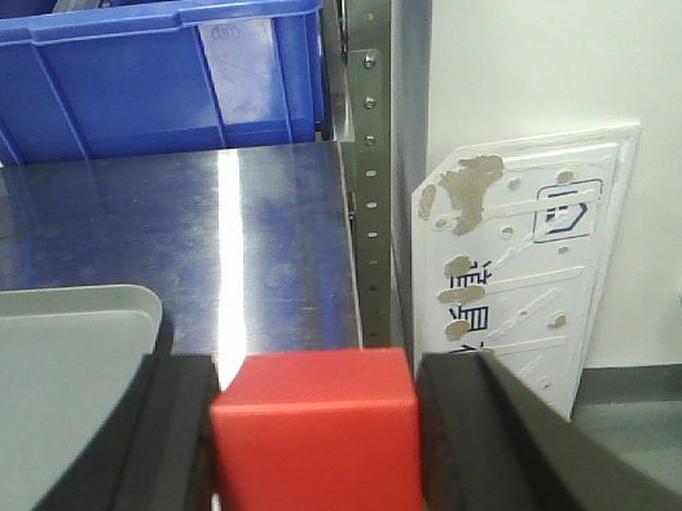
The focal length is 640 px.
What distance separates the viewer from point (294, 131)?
59.4 cm

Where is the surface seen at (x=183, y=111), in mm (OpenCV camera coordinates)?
(-140, -128, 566)

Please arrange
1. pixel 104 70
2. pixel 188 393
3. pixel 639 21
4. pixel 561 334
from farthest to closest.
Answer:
pixel 561 334, pixel 639 21, pixel 104 70, pixel 188 393

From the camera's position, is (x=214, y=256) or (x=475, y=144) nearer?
(x=214, y=256)

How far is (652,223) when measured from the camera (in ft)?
3.163

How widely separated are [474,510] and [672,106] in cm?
88.2

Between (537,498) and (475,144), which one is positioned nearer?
(537,498)

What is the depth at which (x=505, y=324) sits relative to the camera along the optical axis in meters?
1.030

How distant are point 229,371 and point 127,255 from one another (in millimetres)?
143

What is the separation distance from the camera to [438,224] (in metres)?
0.897

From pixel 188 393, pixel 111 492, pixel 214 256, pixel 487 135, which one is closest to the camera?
pixel 111 492

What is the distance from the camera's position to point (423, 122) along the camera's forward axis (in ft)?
2.766

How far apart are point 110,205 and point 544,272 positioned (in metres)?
0.671

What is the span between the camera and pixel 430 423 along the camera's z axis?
0.328 ft

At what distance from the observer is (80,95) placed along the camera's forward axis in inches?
21.49

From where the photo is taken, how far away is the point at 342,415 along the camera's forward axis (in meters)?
0.097

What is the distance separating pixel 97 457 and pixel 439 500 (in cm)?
4.7

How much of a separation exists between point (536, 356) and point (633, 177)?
1.108 feet

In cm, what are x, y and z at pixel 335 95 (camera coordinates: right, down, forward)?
(-0.5, -16.4, 65.1)

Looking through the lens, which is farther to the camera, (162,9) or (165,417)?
(162,9)

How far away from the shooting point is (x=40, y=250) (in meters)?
0.486

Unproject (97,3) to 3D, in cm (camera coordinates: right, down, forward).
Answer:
(-29.1, -30.3, 75.5)

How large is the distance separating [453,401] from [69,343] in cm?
35.9
